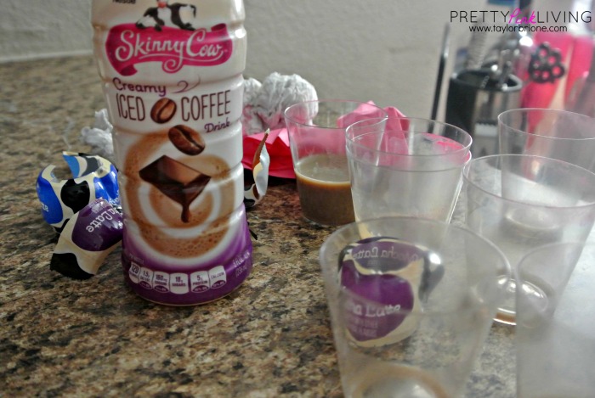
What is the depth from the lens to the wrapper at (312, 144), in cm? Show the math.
Opposite edges: (243, 167), (376, 105)
Real span parallel to the image plane: about 9.2 cm
Apparent span = sqrt((376 - 243)^2 + (167 - 105)^2) = 147 px
Focal length: about 600 px
Distance from the camera = focal length * real span / apparent span = 600 * 9.2 / 147 = 37.6 cm
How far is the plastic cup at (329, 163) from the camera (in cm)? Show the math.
Opposite edges: (335, 99), (335, 226)
Real span parallel to the image plane: about 6.4 cm
Apparent span = 226 - 99 = 127 px
Distance from the camera = focal length * real span / apparent span = 600 * 6.4 / 127 = 30.2 cm
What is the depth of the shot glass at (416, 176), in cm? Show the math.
Opposite edges: (347, 159), (470, 159)
Real span parallel to the image plane: about 5.3 cm
Apparent span = 470 - 347 = 123 px
Distance from the camera = focal length * real span / apparent span = 600 * 5.3 / 123 = 25.9 cm
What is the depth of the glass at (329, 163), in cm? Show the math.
Opposite edges: (335, 99), (335, 226)
Real span parallel to the image plane: about 6.4 cm
Apparent span = 226 - 99 = 127 px
Distance from the camera = focal length * real span / apparent span = 600 * 6.4 / 127 = 30.2 cm
